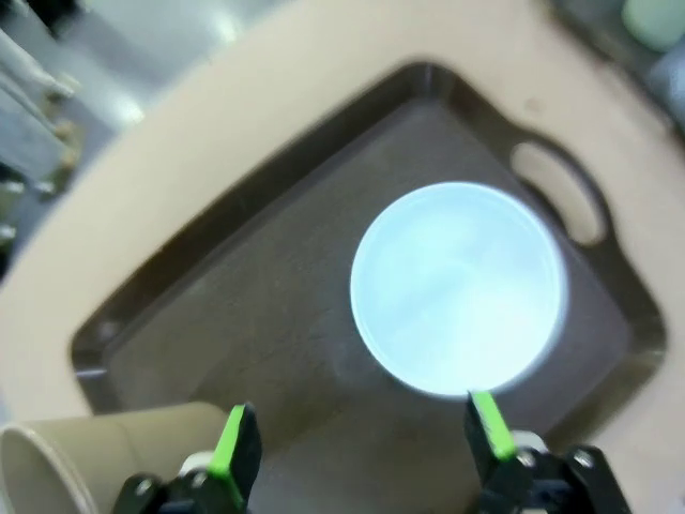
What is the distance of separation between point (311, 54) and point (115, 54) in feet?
6.415

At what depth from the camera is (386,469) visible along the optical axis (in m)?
0.239

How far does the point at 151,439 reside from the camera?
166 millimetres

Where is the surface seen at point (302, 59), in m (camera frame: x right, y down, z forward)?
(-0.033, -0.175, 0.300)

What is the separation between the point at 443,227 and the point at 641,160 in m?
0.202

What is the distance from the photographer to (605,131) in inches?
9.70

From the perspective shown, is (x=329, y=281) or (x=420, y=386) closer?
(x=420, y=386)

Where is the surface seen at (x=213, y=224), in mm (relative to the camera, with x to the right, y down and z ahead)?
(-93, -29, 272)

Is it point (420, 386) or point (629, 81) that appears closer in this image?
point (420, 386)

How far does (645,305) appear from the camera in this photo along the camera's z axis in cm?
20.6

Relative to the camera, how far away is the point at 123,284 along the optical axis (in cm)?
26.9

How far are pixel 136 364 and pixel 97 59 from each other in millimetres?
2117

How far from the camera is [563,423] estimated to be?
0.716 ft

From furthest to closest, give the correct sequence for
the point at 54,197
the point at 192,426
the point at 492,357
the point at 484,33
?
the point at 54,197 → the point at 484,33 → the point at 192,426 → the point at 492,357

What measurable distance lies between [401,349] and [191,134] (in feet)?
0.822

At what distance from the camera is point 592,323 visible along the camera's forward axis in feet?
0.749

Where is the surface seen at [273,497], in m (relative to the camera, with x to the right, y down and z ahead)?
(-0.050, 0.172, 0.248)

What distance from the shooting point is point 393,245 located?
8.05 inches

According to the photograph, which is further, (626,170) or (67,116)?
(67,116)

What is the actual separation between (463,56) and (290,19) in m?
0.162

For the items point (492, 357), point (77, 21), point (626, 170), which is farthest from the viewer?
point (77, 21)

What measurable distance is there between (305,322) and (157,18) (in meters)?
2.074

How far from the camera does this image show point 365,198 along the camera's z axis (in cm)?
26.8
